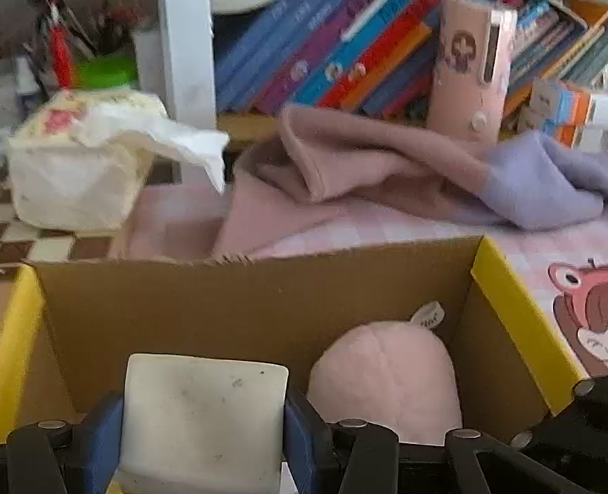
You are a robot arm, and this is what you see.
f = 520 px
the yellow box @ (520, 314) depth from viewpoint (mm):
231
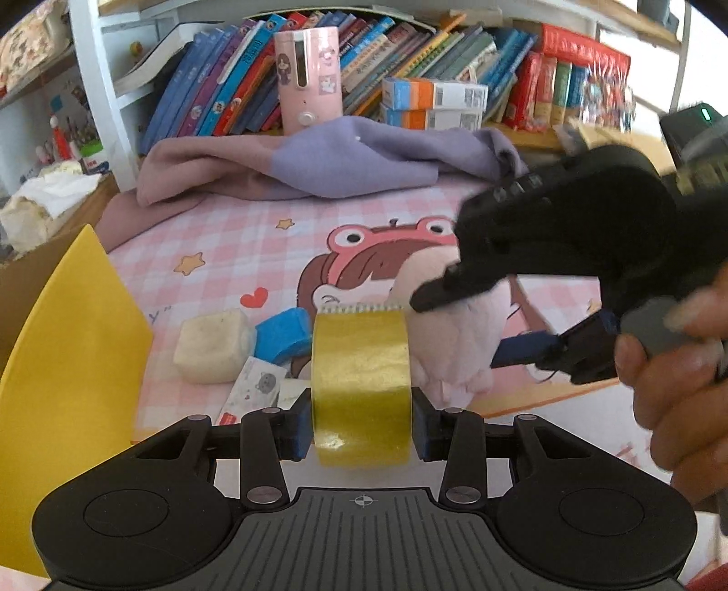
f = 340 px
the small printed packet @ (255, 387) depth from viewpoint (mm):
201
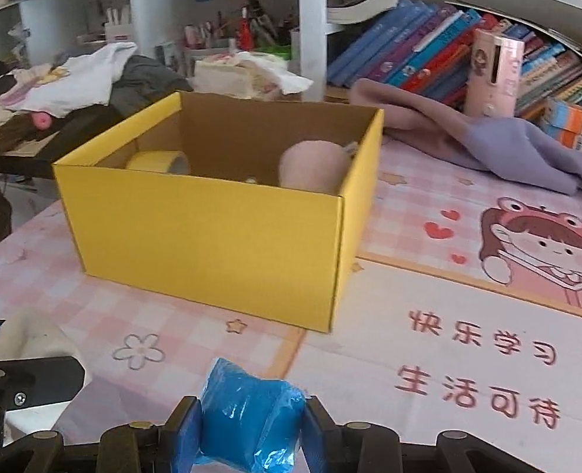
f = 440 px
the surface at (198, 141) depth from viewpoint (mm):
517
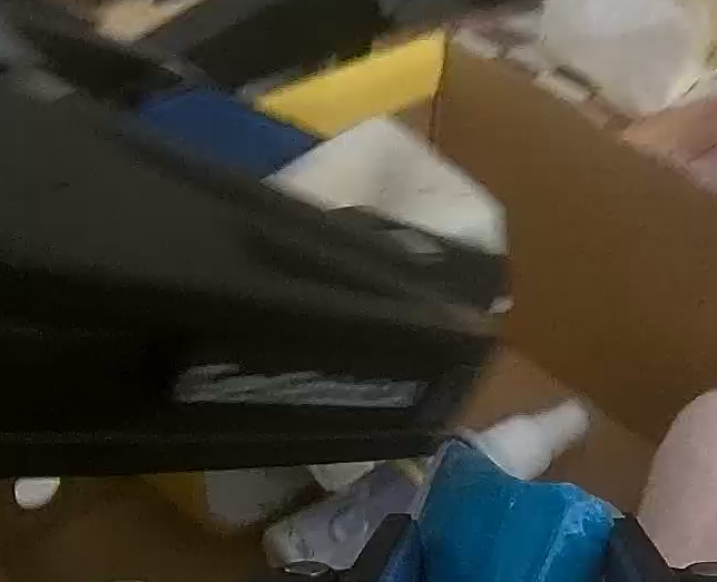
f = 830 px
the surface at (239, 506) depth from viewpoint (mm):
250
